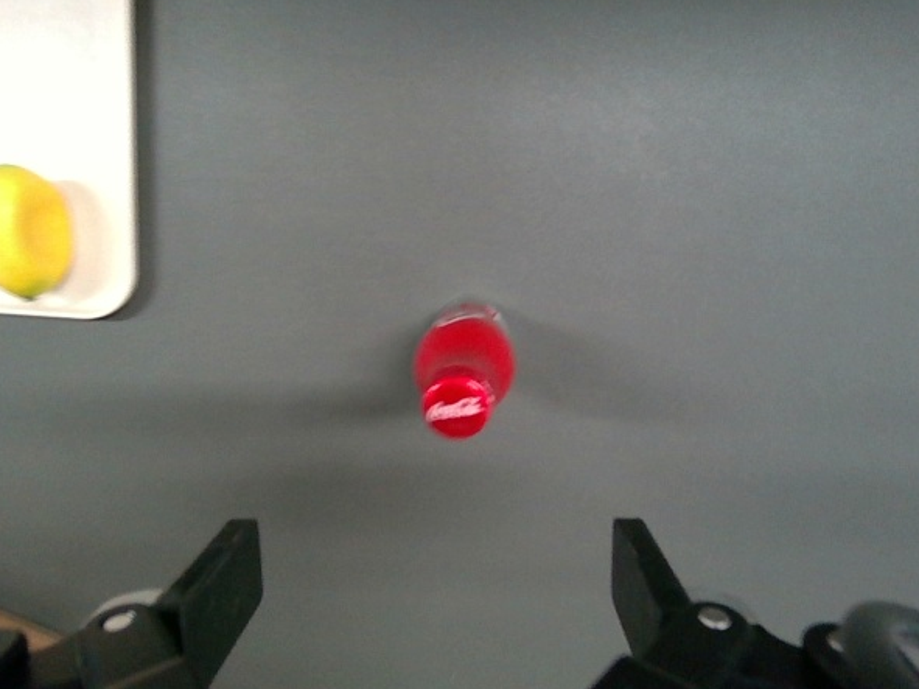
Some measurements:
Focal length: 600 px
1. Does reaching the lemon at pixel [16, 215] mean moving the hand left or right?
left
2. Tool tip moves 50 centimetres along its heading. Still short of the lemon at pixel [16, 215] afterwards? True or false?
False
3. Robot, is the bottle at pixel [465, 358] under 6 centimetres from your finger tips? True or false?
False
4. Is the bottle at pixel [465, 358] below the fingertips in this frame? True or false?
False
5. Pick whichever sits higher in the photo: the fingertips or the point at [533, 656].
The fingertips
